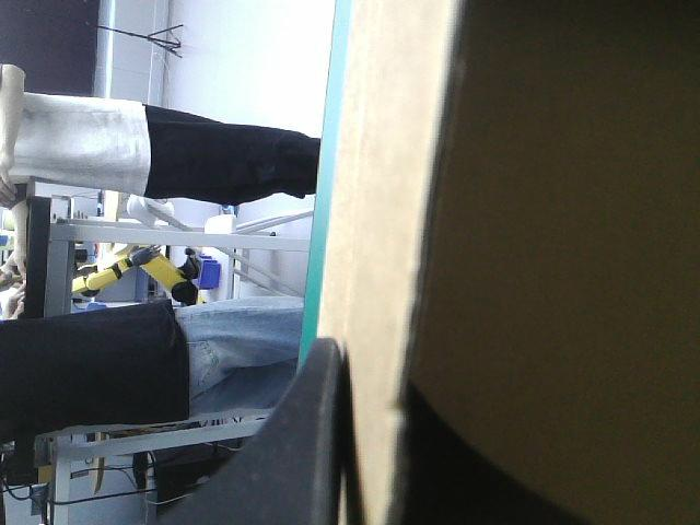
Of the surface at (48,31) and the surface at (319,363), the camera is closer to the surface at (319,363).
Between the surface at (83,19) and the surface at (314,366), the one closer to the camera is the surface at (314,366).
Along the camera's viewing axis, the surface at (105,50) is 4.07 meters out.
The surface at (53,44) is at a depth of 3.85 meters.
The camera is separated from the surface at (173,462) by 2.31 meters.
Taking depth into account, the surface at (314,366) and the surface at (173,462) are 2.51 meters apart.
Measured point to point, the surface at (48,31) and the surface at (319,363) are 4.48 meters apart.
